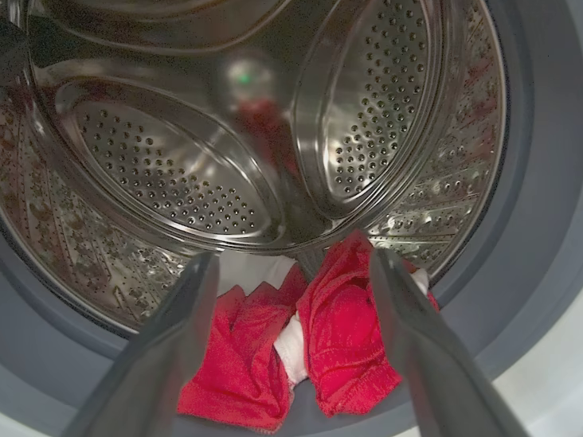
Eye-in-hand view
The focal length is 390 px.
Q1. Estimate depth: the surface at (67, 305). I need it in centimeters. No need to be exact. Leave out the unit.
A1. 25

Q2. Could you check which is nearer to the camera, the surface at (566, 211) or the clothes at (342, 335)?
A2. surface at (566, 211)

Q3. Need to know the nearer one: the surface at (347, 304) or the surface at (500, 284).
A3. surface at (500, 284)

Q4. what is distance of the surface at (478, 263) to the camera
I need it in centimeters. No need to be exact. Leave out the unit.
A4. 24

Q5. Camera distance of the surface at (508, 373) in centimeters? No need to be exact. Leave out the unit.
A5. 23

